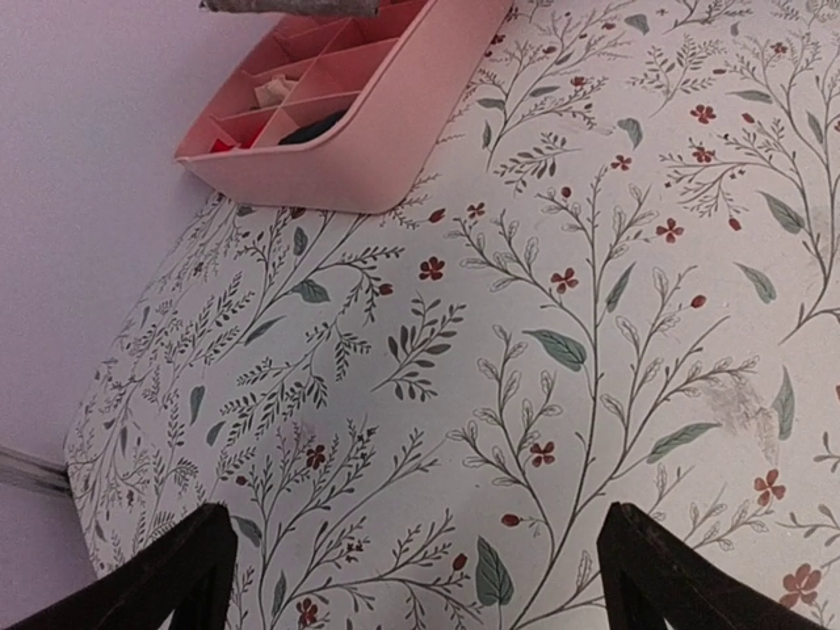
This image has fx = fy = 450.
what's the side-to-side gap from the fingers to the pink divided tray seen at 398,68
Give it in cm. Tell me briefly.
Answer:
Looks like 1.2 cm to the left.
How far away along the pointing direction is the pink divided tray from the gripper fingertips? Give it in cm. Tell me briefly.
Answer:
About 22.6 cm, forward only.
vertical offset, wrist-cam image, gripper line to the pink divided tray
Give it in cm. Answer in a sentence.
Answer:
I'd say 11.3 cm up.
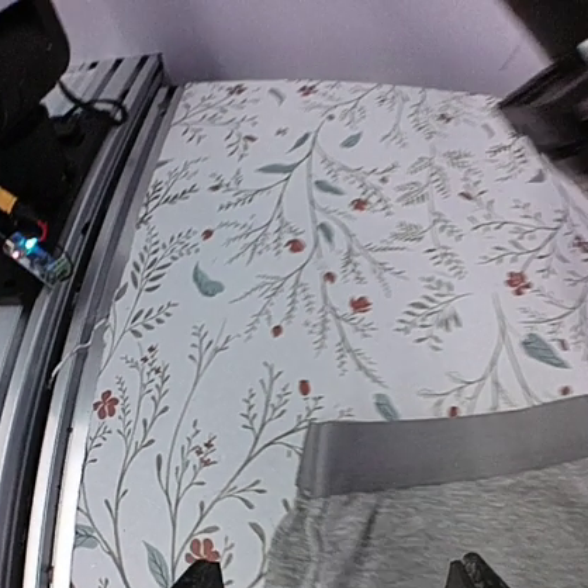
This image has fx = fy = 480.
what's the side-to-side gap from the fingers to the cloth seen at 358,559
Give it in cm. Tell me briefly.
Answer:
Looks like 1.2 cm to the right.
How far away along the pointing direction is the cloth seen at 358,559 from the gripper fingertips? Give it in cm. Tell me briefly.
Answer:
About 7.5 cm, forward only.
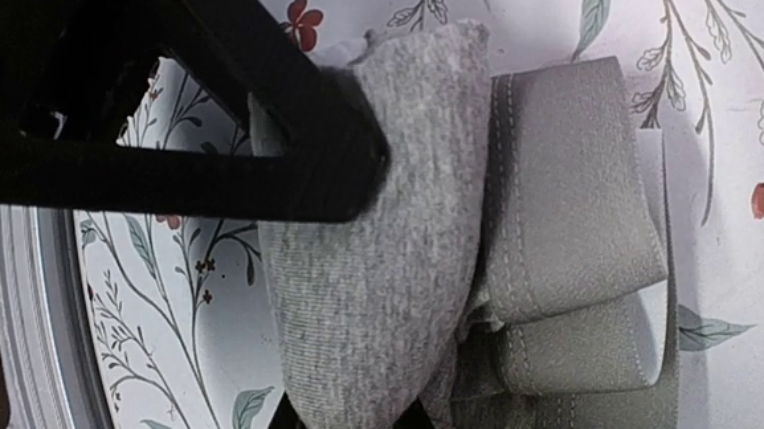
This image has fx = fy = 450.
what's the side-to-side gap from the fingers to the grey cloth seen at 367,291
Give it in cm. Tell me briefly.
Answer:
Looks like 0.2 cm to the right.
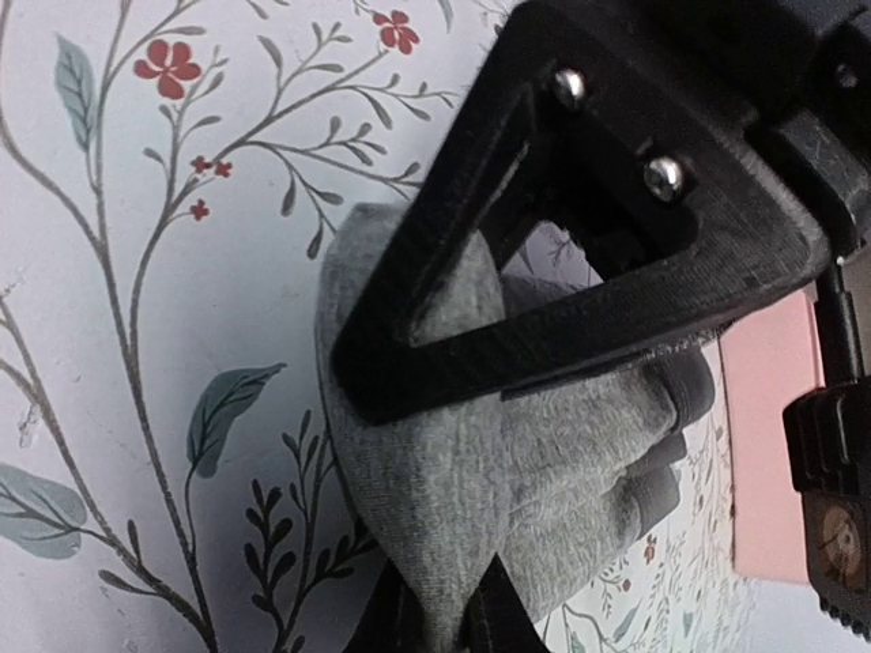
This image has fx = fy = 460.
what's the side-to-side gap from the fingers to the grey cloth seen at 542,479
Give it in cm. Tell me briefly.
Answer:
Looks like 2.7 cm to the right.
